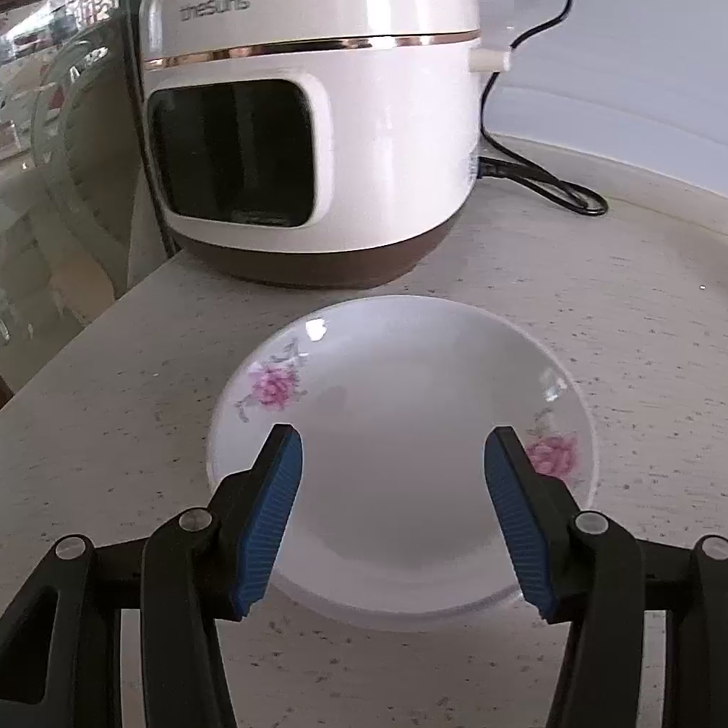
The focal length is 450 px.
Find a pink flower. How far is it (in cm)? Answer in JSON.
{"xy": [275, 383], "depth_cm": 18.7}
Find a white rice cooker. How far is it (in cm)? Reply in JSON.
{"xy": [311, 73], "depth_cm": 18.7}
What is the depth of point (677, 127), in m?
0.358
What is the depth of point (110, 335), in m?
0.248
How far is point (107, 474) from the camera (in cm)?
17.5
